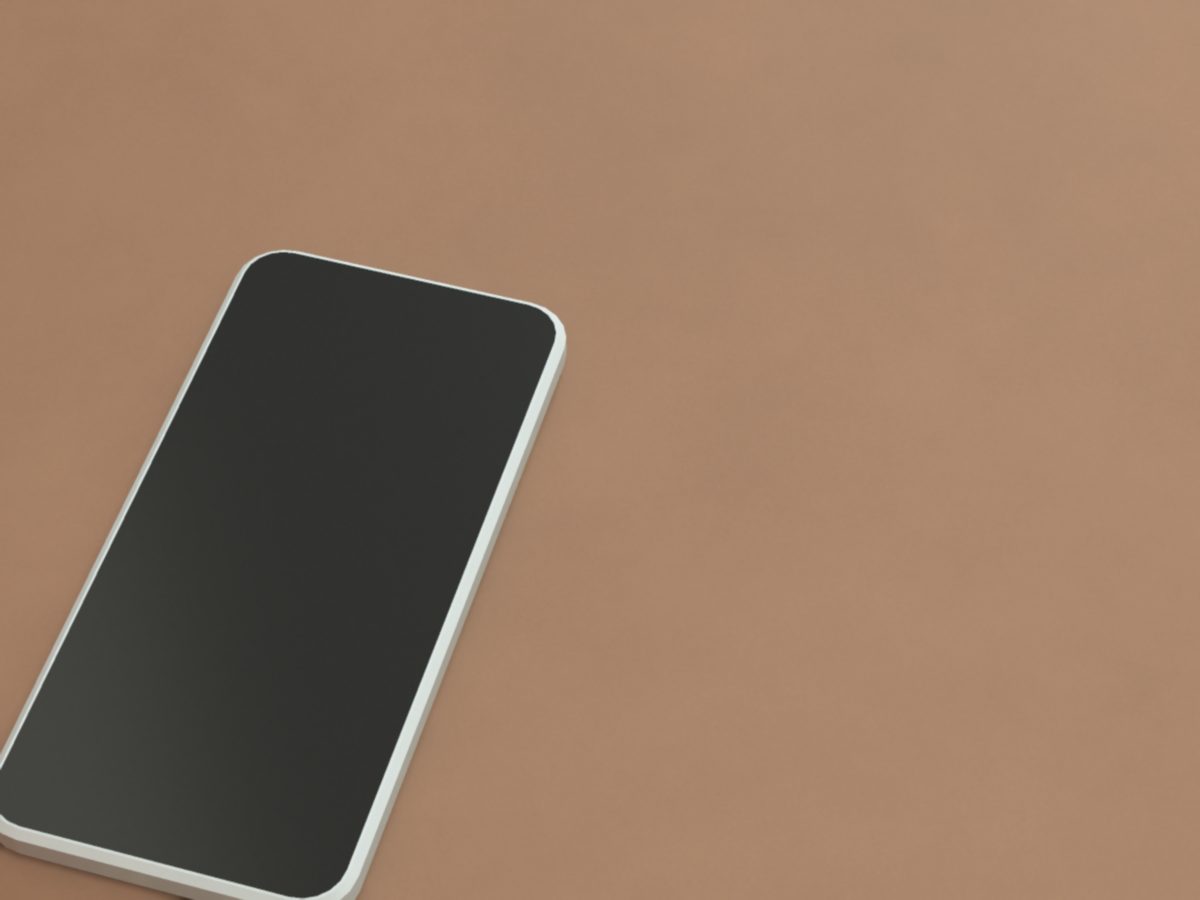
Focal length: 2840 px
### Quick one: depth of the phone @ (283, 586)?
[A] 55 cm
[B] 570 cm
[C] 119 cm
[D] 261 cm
A

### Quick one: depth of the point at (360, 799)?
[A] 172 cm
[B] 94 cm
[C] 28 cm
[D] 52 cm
D

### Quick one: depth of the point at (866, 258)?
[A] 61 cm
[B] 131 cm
A

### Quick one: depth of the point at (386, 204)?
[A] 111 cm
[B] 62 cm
B

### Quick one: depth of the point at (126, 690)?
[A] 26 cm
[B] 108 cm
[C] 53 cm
C

